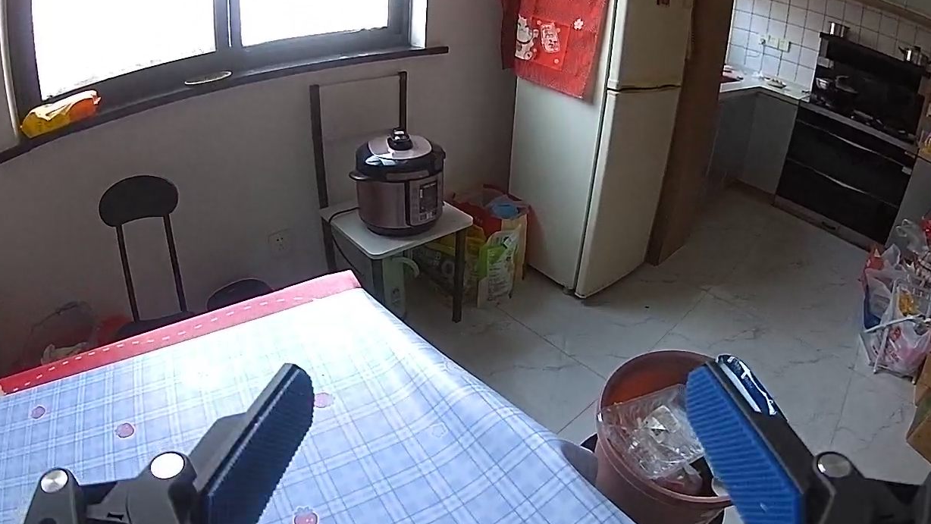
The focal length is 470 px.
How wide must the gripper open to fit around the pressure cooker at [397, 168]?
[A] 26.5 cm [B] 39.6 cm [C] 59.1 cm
[A] 26.5 cm
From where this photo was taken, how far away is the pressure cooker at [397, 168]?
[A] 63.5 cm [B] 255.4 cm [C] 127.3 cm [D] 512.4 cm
[C] 127.3 cm
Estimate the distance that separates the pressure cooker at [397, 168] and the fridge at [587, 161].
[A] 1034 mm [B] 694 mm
[B] 694 mm
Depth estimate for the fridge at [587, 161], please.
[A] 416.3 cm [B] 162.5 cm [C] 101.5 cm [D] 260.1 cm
[B] 162.5 cm
